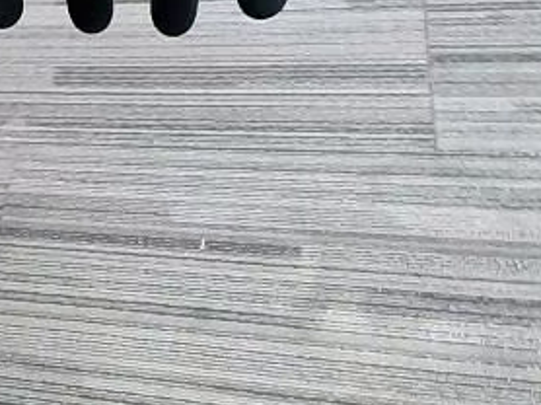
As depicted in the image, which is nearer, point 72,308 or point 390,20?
point 72,308

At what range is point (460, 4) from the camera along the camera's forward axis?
2.392ft

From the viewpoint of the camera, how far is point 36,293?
2.012 ft

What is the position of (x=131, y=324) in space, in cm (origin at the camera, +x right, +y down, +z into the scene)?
(-13.7, 12.2, 60.4)

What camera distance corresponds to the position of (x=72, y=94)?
2.292 ft

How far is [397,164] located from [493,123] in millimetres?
101

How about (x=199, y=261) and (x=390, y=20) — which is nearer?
(x=199, y=261)

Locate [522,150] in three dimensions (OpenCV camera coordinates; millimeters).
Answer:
(235, -52, 666)

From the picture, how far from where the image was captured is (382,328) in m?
0.604

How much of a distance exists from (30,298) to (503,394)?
440mm

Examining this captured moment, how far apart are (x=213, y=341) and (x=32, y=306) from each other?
0.191 metres

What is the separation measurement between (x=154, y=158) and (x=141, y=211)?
6.3cm

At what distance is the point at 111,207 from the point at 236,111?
174 mm

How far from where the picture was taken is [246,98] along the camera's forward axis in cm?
69.2

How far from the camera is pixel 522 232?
637 mm

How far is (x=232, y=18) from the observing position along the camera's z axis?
2.398ft

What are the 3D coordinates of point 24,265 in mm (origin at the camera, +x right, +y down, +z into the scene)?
(-261, 70, 623)

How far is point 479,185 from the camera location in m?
0.653

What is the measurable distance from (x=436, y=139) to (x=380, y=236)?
11.9 centimetres

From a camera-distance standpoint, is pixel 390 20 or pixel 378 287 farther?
pixel 390 20

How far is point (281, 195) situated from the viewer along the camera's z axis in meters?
0.650
